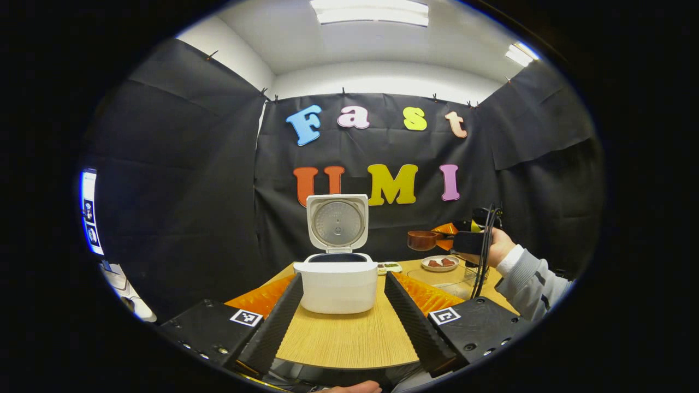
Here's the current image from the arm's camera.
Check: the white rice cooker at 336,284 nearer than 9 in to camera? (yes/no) no
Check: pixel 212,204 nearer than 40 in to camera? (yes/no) yes
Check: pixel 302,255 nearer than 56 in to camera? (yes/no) yes
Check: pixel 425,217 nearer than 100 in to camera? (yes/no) yes
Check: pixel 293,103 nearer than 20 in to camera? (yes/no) no
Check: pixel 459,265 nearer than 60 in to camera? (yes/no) yes
